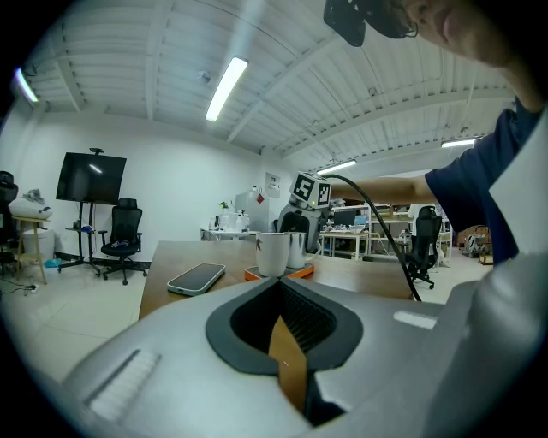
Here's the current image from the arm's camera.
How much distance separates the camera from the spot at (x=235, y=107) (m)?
1.91 meters.
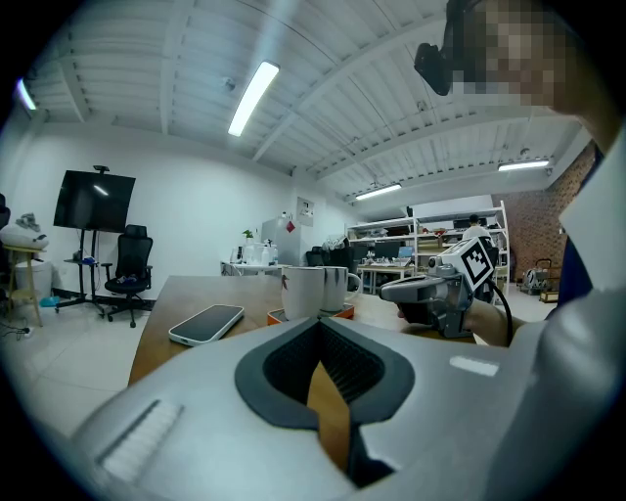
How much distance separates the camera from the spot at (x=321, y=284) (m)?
0.24 meters.
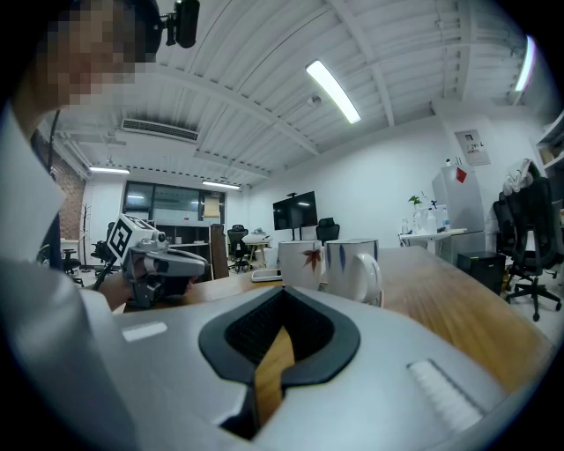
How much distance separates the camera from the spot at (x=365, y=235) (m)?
2.25 meters.
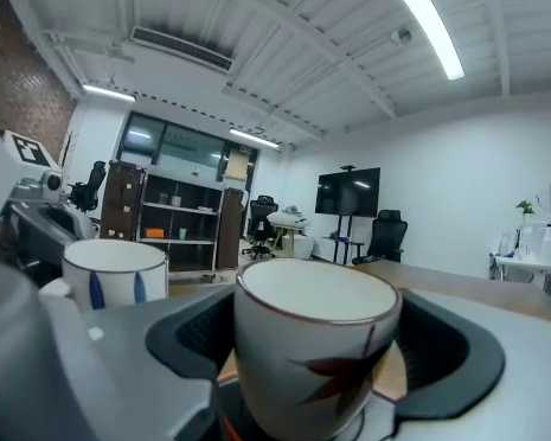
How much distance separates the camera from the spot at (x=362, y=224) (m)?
2.57 meters.
